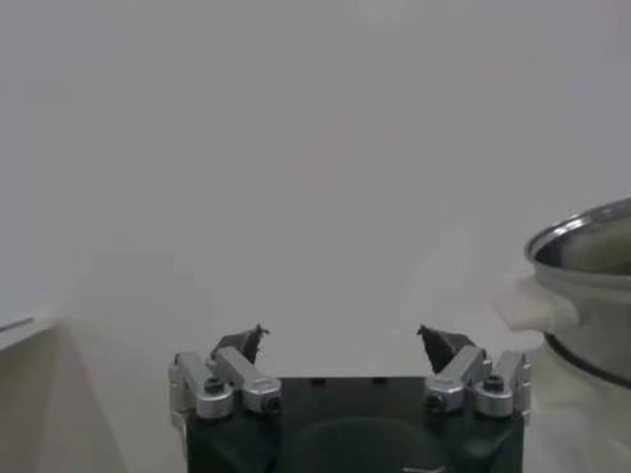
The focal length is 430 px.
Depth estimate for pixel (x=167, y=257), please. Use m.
0.618

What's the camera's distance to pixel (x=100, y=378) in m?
0.641

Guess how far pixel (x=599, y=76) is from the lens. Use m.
0.591

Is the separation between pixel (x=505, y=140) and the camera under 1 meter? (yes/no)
yes

